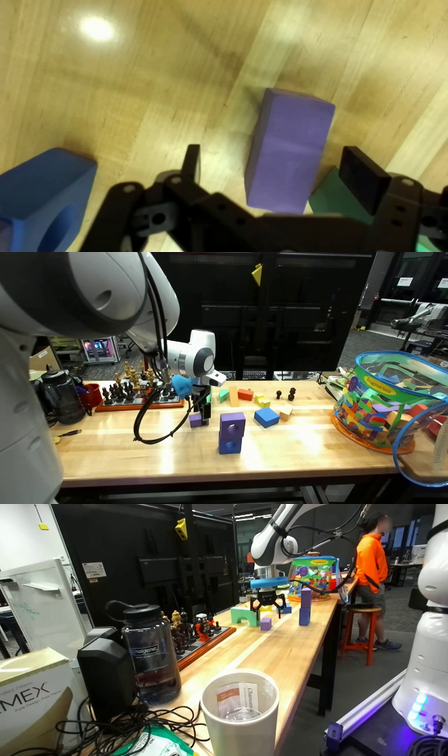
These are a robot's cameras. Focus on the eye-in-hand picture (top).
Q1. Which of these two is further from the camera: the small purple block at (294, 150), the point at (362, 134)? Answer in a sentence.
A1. Of the pair the small purple block at (294, 150) and the point at (362, 134), the one farther out is the point at (362, 134).

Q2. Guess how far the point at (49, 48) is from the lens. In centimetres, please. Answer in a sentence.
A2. Seen from the camera, the point at (49, 48) lies at a depth of 18.5 cm.

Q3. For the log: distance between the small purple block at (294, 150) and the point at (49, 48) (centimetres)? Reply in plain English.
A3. Straight-line distance, the small purple block at (294, 150) to the point at (49, 48): 18.6 cm.

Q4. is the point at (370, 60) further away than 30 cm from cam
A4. No.

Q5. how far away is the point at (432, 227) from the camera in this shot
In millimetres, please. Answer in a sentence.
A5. The z-distance from the camera to the point at (432, 227) is 112 mm.

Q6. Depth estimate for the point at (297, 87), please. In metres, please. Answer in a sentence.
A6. Along the camera's viewing axis, the point at (297, 87) is 0.188 m out.

